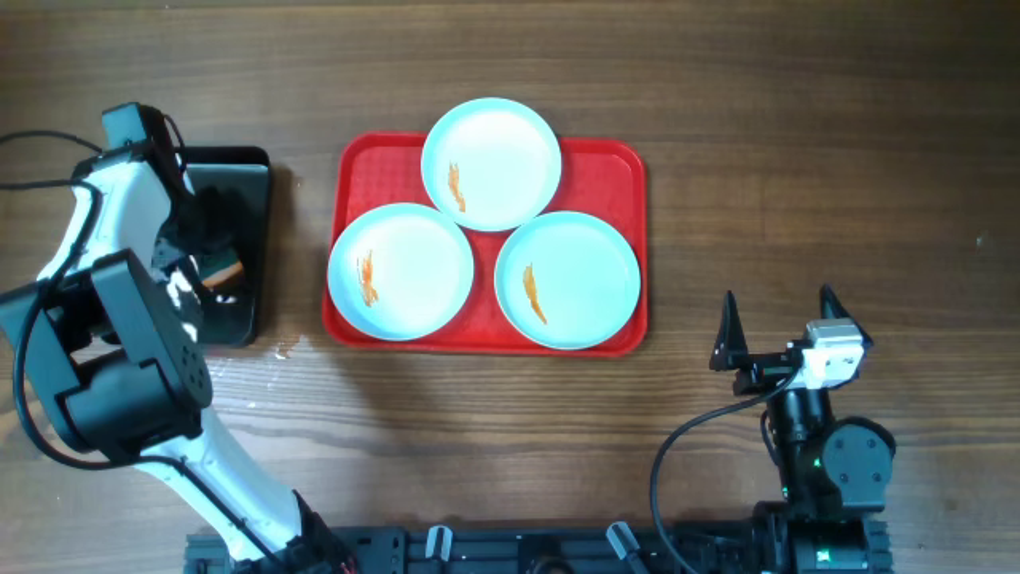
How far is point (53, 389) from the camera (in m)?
0.48
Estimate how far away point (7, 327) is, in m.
0.47
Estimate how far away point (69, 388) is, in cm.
48.6
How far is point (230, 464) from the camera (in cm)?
59.2
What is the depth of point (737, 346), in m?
0.69
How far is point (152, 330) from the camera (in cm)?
48.9
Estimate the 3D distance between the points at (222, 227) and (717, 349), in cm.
56.8
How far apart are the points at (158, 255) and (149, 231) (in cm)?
24.0
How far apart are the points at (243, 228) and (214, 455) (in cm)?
36.8
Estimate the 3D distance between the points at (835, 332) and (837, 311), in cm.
3.7
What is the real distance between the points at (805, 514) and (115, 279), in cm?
57.6
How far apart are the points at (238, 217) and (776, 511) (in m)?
0.66
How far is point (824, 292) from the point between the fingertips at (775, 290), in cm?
4.8
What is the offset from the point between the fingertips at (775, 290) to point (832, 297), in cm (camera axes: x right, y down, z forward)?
5.1, 0.6, -1.8
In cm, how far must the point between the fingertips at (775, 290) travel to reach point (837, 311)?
6.2
